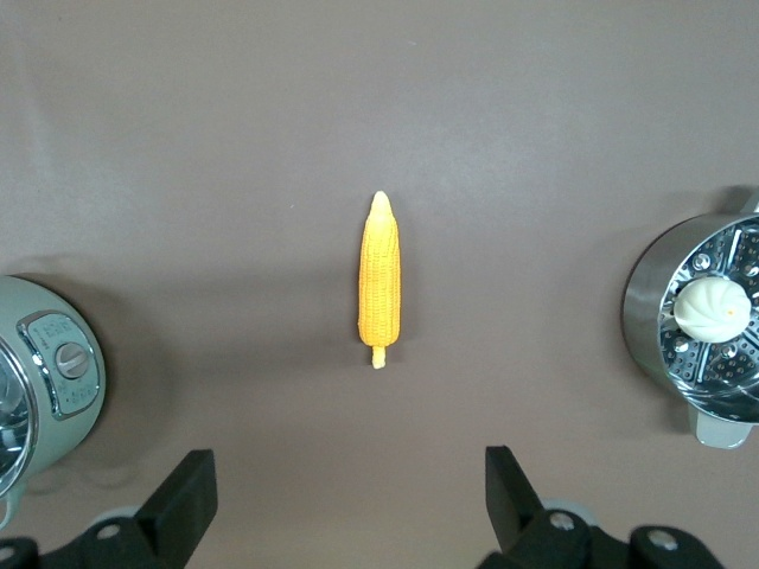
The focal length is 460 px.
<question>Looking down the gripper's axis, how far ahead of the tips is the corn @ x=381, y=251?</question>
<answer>The corn @ x=381, y=251 is 35.7 centimetres ahead.</answer>
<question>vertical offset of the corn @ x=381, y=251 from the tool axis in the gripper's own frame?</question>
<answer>Move 5.7 centimetres up.</answer>
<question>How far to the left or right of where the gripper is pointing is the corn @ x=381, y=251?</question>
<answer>My estimate is 1.3 centimetres to the right.</answer>
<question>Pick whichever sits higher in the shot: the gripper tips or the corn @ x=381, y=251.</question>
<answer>The corn @ x=381, y=251 is higher in the shot.</answer>
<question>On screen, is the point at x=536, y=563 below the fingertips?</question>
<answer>Yes.</answer>
